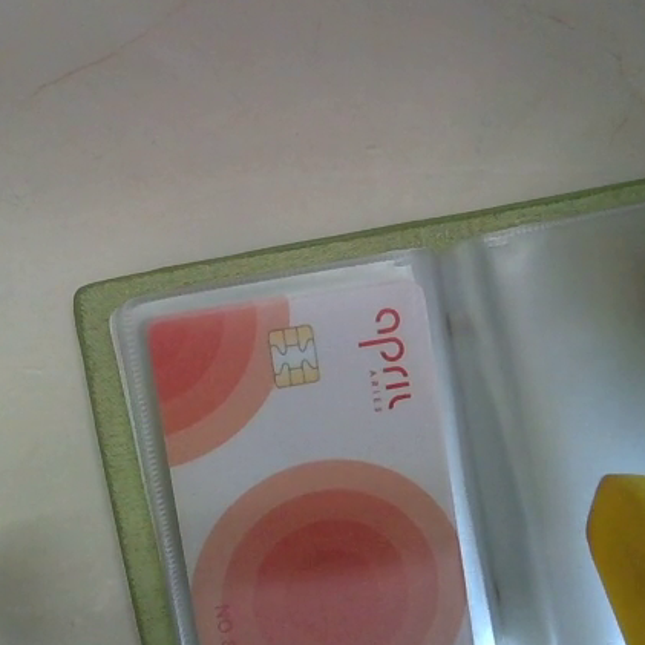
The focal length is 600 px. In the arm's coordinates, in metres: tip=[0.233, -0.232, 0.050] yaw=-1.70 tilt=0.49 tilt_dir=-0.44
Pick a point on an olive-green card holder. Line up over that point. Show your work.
Olive-green card holder: at (108, 423)
Going straight down, the gripper lands at: (267, 466)
Gap right in the image: about -0.031 m
Gap up in the image: about 0.008 m
Image right, in the arm's axes = (cos(yaw), sin(yaw)) = (cos(-1.70), sin(-1.70)) = (-0.129, -0.992)
Image up, in the arm's axes = (-sin(yaw), cos(yaw)) = (0.992, -0.129)
Move = gap right * image right + gap up * image up = -0.031 * (-0.129, -0.992) + 0.008 * (0.992, -0.129) = (0.012, 0.030) m
New position = tip + move = (0.233, -0.232) + (0.012, 0.030) = (0.245, -0.202) m
Distance to move = sqrt(0.012^2 + 0.030^2) = 0.032 m
Lined up to begin with (within 0.02 m)? 0.032 >= 0.02, so no
